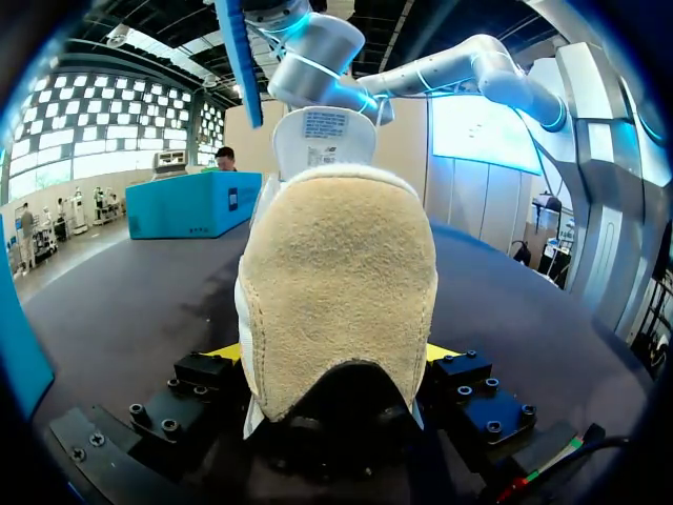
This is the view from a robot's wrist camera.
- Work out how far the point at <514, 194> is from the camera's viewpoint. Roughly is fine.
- ~190 centimetres
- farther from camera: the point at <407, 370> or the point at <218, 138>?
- the point at <218, 138>
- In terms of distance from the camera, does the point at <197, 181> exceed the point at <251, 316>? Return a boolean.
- true
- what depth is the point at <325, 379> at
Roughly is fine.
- ~6 centimetres
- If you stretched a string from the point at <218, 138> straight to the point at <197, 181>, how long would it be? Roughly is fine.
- ~662 centimetres
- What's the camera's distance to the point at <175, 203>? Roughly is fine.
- ~38 centimetres
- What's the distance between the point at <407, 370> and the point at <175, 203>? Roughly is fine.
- ~51 centimetres
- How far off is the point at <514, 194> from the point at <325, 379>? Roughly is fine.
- ~292 centimetres
